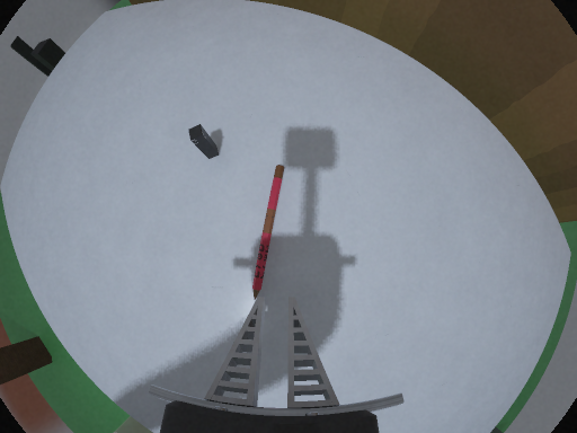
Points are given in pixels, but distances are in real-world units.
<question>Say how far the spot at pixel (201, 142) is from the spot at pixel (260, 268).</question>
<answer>0.144 m.</answer>
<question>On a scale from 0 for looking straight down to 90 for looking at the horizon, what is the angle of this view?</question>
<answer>6°.</answer>
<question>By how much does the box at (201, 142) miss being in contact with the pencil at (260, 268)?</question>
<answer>0.071 m.</answer>
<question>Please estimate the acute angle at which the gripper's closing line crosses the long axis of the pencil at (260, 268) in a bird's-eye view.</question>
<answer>79°.</answer>
